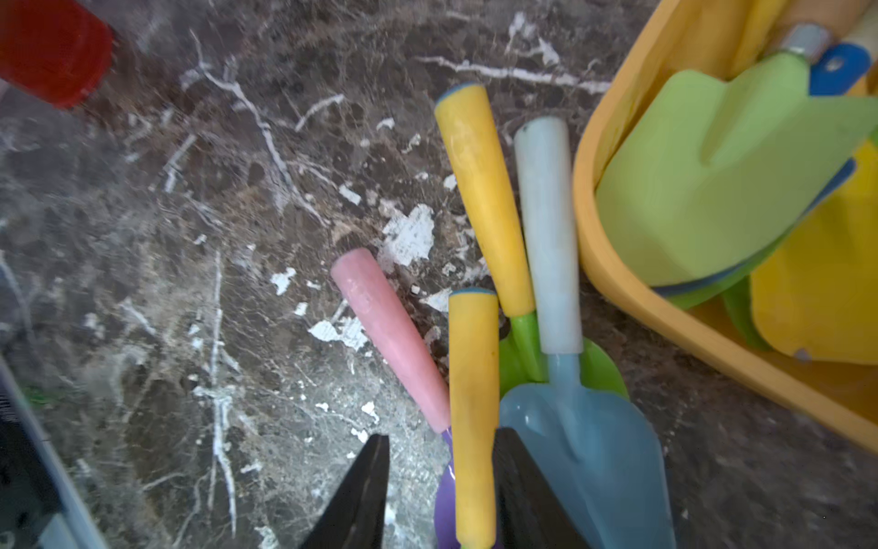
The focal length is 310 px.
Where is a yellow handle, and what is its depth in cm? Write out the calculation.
Pixel: (468, 128)
Edges: (465, 207), (513, 195)
Size in the image = sqrt((513 - 465)^2 + (207 - 195)^2) = 49 px
Actual size: about 2.2 cm
Depth = focal length * actual size / size in the image = 310 * 2.2 / 49 = 13.9 cm
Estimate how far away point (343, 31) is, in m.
0.228
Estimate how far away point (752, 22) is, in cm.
13.9
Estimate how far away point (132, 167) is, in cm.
25.7
